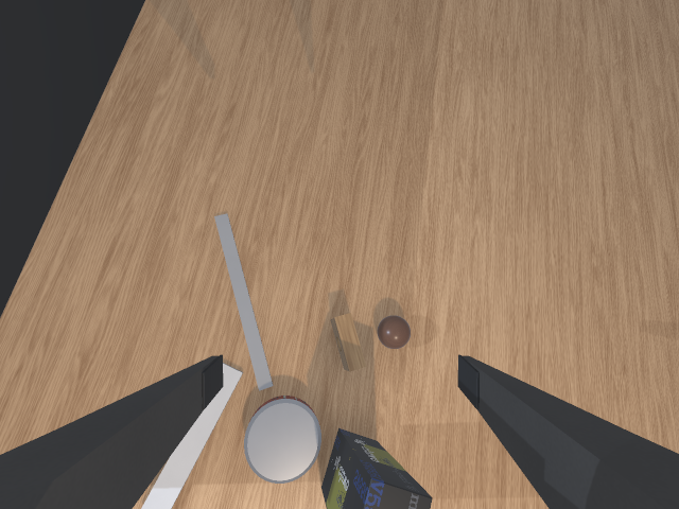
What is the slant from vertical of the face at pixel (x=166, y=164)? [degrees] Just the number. 90
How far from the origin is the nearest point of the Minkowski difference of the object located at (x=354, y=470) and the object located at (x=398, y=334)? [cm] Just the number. 11
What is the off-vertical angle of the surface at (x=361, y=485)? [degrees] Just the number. 0
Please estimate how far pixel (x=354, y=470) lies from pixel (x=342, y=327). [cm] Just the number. 15
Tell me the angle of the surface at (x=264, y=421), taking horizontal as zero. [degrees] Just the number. 0
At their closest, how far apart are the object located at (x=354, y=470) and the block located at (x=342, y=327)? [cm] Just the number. 7
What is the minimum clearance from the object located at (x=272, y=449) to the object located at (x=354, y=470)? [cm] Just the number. 2
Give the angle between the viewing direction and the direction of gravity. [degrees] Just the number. 18
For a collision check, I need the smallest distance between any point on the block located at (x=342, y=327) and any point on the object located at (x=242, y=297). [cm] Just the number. 9
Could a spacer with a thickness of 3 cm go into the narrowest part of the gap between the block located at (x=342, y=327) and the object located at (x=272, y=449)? yes
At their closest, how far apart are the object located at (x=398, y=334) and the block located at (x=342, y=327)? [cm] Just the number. 3
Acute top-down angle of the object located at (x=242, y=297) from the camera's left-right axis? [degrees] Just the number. 72
